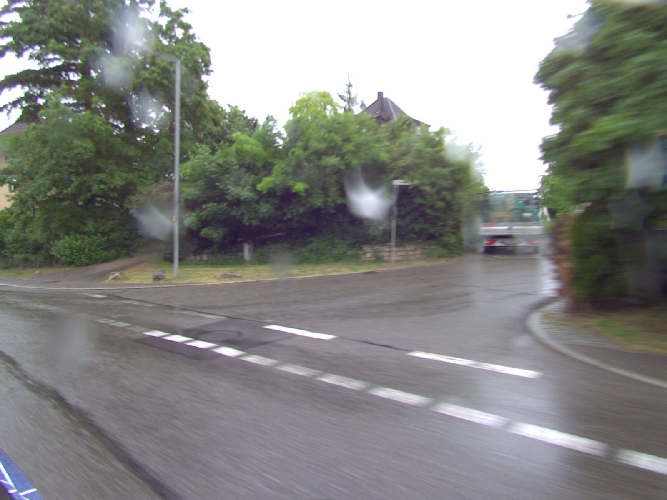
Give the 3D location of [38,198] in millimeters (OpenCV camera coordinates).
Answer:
(-15535, -2620, 21525)

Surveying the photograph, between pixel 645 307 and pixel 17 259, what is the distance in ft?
93.7

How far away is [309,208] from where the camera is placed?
16.1m

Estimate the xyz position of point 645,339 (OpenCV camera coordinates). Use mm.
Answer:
(4175, 1167, 5662)

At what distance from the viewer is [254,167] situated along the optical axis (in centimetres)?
1828

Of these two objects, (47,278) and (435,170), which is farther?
(47,278)

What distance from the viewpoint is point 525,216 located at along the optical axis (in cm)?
1558

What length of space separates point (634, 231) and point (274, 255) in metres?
14.1

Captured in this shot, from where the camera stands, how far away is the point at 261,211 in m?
16.6

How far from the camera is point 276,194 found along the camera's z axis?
16746 mm

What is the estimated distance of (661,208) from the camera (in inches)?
199

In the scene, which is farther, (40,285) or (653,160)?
(40,285)

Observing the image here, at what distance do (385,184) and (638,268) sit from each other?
32.6ft

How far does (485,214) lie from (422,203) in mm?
3312

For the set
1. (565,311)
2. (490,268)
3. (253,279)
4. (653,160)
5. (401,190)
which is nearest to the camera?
(653,160)

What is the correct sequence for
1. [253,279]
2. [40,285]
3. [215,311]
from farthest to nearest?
1. [40,285]
2. [253,279]
3. [215,311]

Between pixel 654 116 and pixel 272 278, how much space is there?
1160 centimetres

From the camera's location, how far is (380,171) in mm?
16215

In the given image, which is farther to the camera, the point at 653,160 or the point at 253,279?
the point at 253,279

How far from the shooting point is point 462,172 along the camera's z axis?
16.5 m

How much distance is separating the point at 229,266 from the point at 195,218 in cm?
253

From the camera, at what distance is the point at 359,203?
18.0 metres

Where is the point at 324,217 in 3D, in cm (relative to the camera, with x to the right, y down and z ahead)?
(-39, -135, 1758)
